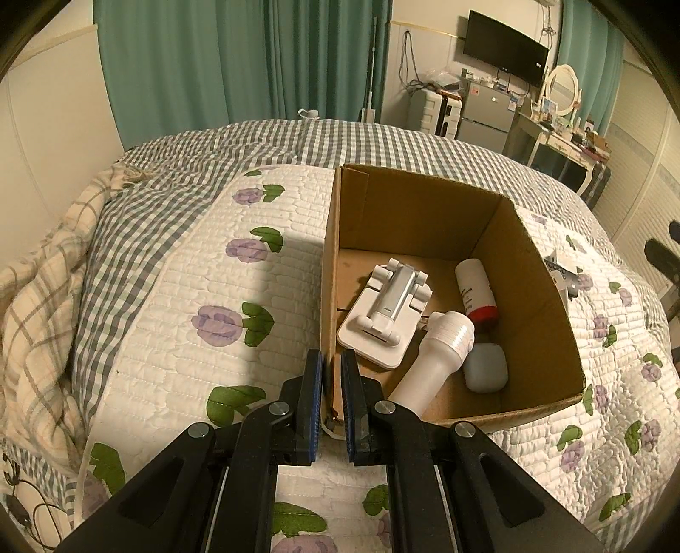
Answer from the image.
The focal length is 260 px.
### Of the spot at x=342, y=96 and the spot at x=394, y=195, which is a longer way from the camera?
spot at x=342, y=96

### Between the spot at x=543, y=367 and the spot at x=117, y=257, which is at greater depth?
spot at x=117, y=257

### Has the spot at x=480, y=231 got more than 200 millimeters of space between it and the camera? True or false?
True

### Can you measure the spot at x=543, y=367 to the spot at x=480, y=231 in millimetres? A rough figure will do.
173

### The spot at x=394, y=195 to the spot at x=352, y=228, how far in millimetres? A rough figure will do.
62

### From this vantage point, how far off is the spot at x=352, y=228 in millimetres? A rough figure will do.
286

